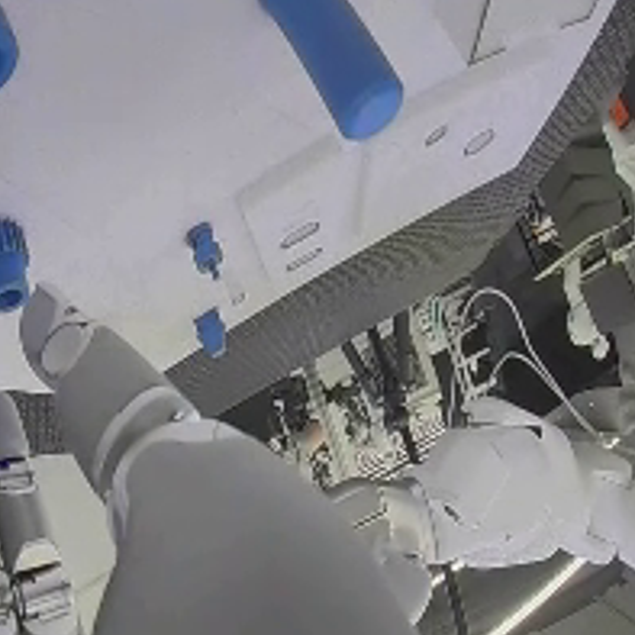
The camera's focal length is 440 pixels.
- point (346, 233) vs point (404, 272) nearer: point (346, 233)
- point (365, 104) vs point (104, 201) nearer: point (365, 104)
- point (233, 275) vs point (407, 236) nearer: point (233, 275)
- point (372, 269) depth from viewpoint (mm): 452
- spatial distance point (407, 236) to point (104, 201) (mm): 316
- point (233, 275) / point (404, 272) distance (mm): 302
